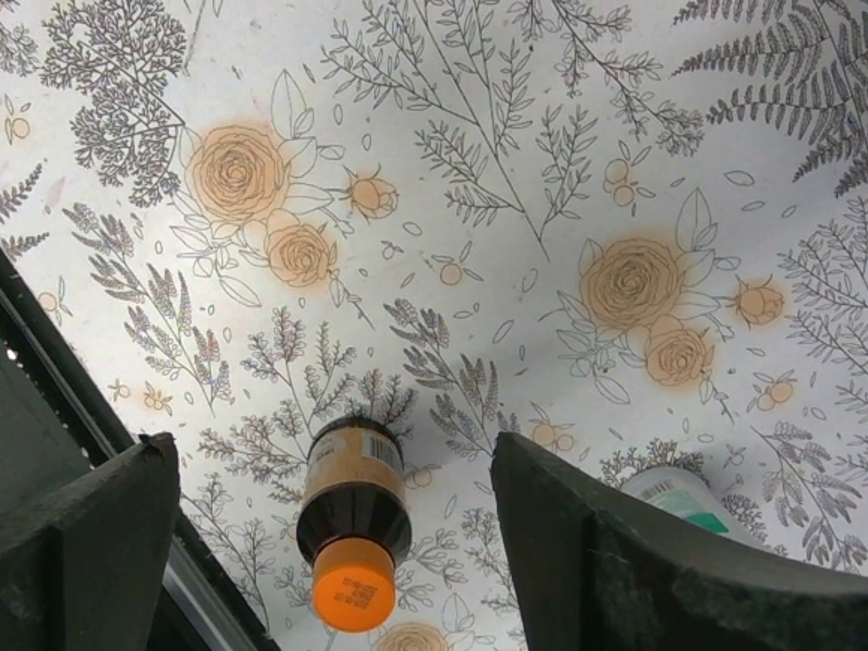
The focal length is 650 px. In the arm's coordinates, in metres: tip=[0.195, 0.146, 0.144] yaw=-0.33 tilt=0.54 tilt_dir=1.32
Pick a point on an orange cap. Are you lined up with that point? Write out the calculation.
Orange cap: at (352, 591)
Spot straight below the gripper: (352, 302)
Gap right in the picture ≈ 0.003 m
Gap up in the picture ≈ -0.077 m
Picture right, in the arm's axes = (cos(yaw), sin(yaw)) = (cos(-0.33), sin(-0.33)) = (0.946, -0.324)
Picture up, in the arm's axes = (-sin(yaw), cos(yaw)) = (0.324, 0.946)
Move = gap right * picture right + gap up * picture up = 0.003 * (0.946, -0.324) + (-0.077) * (0.324, 0.946) = (-0.022, -0.074) m
Goal = tip + move = (0.195, 0.146) + (-0.022, -0.074) = (0.173, 0.072) m
Length of the move = sqrt((-0.022)^2 + (-0.074)^2) = 0.077 m
Lined up (within 0.02 m)? 0.077 >= 0.02, so no
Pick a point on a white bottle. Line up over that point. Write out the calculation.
White bottle: at (669, 487)
Spot straight below the gripper: (352, 302)
Gap right in the picture ≈ 0.143 m
Gap up in the picture ≈ -0.081 m
Picture right, in the arm's axes = (cos(yaw), sin(yaw)) = (cos(-0.33), sin(-0.33)) = (0.946, -0.324)
Picture up, in the arm's axes = (-sin(yaw), cos(yaw)) = (0.324, 0.946)
Move = gap right * picture right + gap up * picture up = 0.143 * (0.946, -0.324) + (-0.081) * (0.324, 0.946) = (0.109, -0.123) m
Goal = tip + move = (0.195, 0.146) + (0.109, -0.123) = (0.304, 0.023) m
Length of the move = sqrt(0.109^2 + (-0.123)^2) = 0.164 m
Lined up before moving (within 0.02 m)? 0.164 >= 0.02, so no
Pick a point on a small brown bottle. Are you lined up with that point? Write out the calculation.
Small brown bottle: at (352, 523)
Spot straight below the gripper: (352, 302)
Gap right in the picture ≈ 0.002 m
Gap up in the picture ≈ -0.063 m
Picture right, in the arm's axes = (cos(yaw), sin(yaw)) = (cos(-0.33), sin(-0.33)) = (0.946, -0.324)
Picture up, in the arm's axes = (-sin(yaw), cos(yaw)) = (0.324, 0.946)
Move = gap right * picture right + gap up * picture up = 0.002 * (0.946, -0.324) + (-0.063) * (0.324, 0.946) = (-0.019, -0.060) m
Goal = tip + move = (0.195, 0.146) + (-0.019, -0.060) = (0.176, 0.086) m
Length of the move = sqrt((-0.019)^2 + (-0.060)^2) = 0.063 m
Lined up (within 0.02 m)? 0.063 >= 0.02, so no
